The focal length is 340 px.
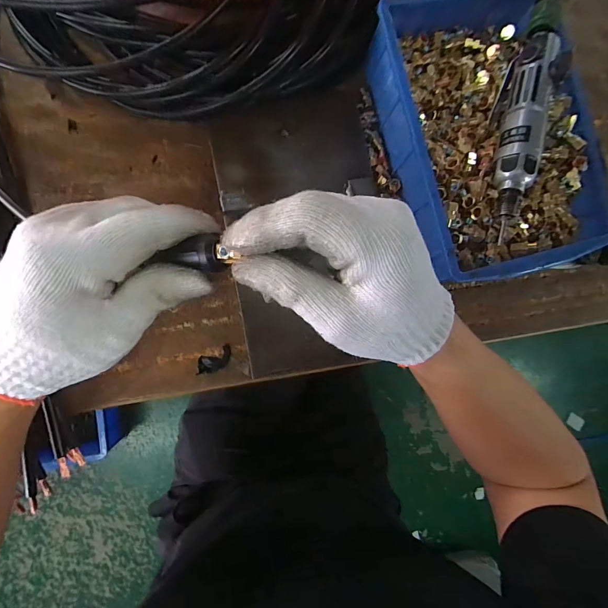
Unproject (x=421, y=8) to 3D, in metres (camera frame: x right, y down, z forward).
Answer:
(0.120, -0.299, 0.369)

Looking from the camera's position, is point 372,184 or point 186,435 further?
point 186,435

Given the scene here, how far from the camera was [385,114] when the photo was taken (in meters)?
0.404

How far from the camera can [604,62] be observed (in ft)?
1.691

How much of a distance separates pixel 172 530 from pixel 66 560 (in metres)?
0.886

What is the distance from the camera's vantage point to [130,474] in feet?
3.361

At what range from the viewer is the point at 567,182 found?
37.9 centimetres

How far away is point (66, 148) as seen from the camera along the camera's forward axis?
1.212 feet

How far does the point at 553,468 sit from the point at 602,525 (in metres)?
0.051

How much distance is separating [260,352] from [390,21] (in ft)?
1.168

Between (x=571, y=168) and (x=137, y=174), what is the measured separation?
1.527 ft

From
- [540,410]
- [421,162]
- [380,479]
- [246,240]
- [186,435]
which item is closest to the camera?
[246,240]

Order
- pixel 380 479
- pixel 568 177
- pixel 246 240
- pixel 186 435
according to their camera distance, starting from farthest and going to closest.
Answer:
pixel 380 479, pixel 186 435, pixel 568 177, pixel 246 240

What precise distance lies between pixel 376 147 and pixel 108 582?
1339mm

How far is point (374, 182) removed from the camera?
0.403m

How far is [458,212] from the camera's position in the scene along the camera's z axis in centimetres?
36.0

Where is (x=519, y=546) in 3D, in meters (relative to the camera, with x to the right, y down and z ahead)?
(0.204, 0.230, 0.309)

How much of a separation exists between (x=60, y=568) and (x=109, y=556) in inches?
5.39

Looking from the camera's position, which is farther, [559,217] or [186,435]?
[186,435]

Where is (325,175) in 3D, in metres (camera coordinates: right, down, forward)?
(0.024, -0.140, 0.389)

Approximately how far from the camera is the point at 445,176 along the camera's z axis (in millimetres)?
357

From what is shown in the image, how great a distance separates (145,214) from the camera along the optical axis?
18.9 centimetres

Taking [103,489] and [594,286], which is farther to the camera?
[103,489]
